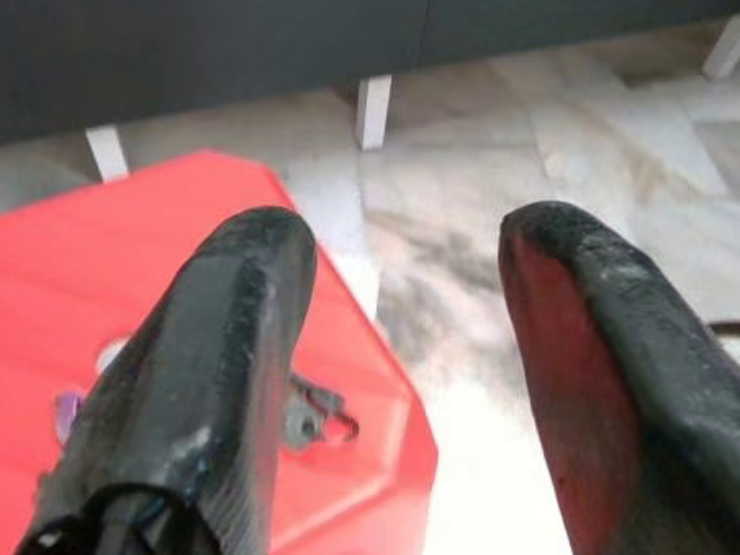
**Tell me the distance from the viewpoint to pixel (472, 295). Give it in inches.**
roughly 38.3 in

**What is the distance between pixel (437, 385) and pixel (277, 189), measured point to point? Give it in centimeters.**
roughly 48.0 cm

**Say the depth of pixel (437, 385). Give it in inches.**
roughly 34.6 in

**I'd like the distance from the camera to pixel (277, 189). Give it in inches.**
roughly 18.7 in

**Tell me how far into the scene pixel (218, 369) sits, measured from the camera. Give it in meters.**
roughly 0.060 m

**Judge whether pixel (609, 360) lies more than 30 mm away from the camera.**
yes

